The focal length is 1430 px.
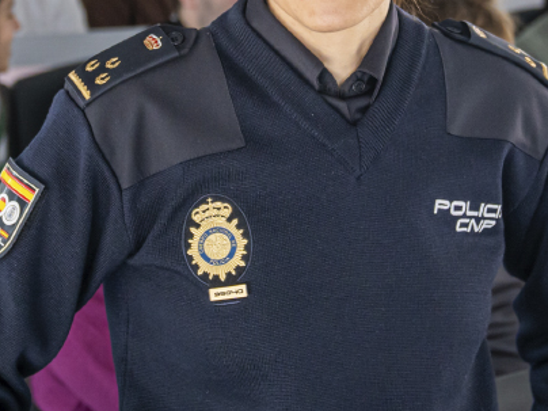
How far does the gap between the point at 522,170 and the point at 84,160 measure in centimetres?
34

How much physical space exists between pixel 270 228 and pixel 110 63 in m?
0.17

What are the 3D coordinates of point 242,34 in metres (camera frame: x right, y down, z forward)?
(-0.02, -0.13, 1.07)

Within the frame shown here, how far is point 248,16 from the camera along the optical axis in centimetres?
108

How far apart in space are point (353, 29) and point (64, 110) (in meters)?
0.22

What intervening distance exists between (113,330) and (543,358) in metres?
0.40

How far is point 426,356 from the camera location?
1055mm

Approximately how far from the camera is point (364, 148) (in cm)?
104

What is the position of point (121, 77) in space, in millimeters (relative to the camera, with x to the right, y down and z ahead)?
(-108, -91, 1030)

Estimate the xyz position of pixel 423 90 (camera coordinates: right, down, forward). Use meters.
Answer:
(0.11, -0.09, 1.08)

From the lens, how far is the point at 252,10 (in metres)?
1.07

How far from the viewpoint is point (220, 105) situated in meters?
1.03

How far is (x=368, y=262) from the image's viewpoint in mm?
1029

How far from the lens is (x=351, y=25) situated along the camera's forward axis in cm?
105

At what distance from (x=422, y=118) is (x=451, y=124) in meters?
0.02

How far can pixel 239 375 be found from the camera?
1.03 m

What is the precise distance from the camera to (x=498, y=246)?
1.11 meters

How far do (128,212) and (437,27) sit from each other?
0.30m
